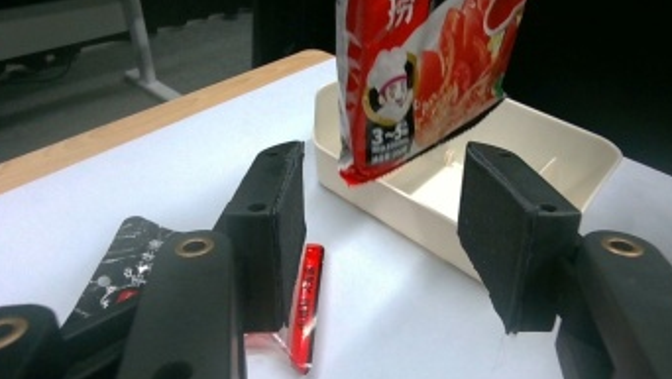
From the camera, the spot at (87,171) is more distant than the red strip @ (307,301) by 11 centimeters.
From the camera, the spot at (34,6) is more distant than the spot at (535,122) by 112 centimeters.
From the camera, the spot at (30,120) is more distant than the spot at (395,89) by 140 centimeters.
